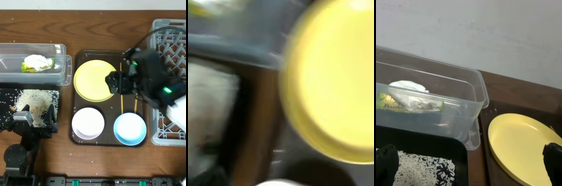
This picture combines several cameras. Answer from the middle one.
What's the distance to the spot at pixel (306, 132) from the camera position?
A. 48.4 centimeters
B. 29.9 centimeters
B. 29.9 centimeters
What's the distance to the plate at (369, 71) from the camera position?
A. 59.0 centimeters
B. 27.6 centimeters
B. 27.6 centimeters
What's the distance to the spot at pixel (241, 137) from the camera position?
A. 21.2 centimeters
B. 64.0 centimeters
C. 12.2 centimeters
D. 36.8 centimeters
D. 36.8 centimeters
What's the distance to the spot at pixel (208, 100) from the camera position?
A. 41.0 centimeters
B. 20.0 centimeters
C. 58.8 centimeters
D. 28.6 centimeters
A. 41.0 centimeters
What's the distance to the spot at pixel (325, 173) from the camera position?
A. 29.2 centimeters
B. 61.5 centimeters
A. 29.2 centimeters
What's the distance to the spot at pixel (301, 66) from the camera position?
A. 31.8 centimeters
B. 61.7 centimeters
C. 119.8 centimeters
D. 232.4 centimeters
A. 31.8 centimeters
